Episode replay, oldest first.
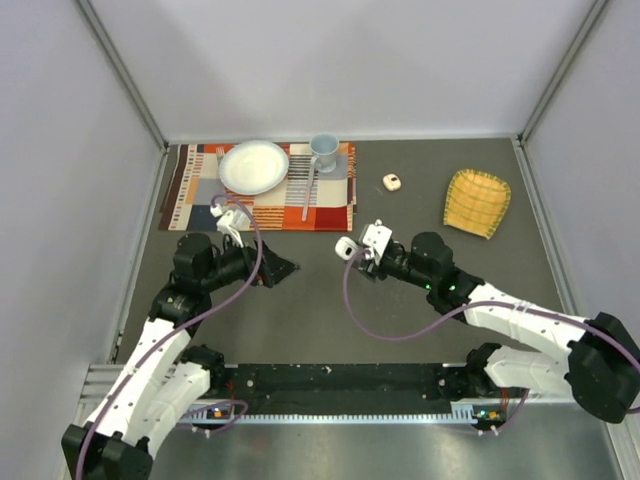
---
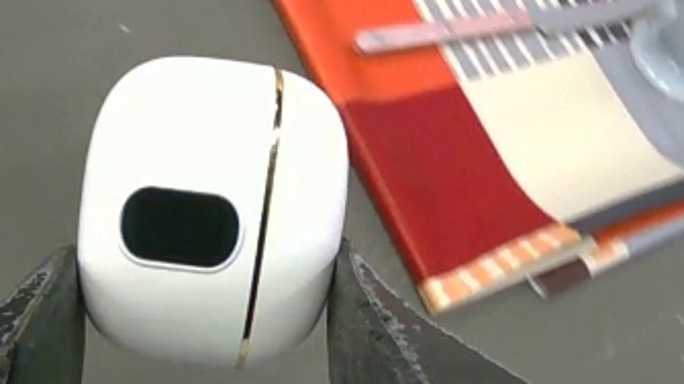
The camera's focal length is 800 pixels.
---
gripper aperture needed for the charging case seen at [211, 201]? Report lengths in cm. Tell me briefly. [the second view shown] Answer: The span of the charging case seen at [211, 201] from edge to edge is 4.3cm.
